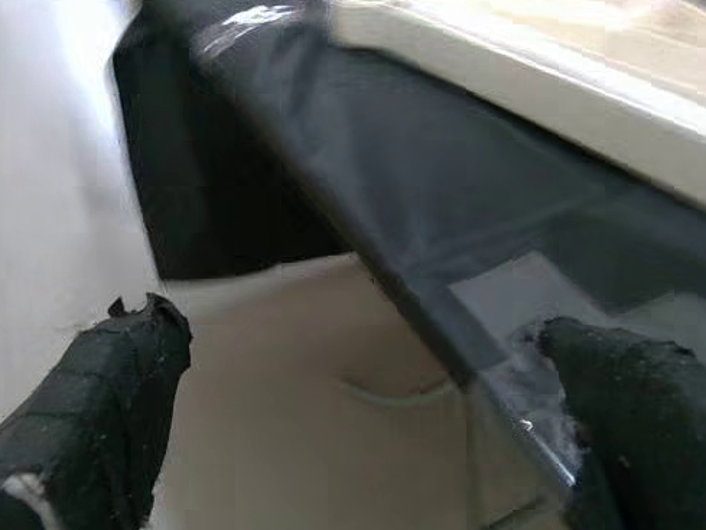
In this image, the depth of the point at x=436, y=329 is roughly 254mm.
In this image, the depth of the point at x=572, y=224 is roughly 317mm.
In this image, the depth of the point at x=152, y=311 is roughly 95mm.
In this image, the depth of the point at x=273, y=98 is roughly 398mm.
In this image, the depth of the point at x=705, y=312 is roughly 272mm.
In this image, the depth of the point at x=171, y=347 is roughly 94mm.
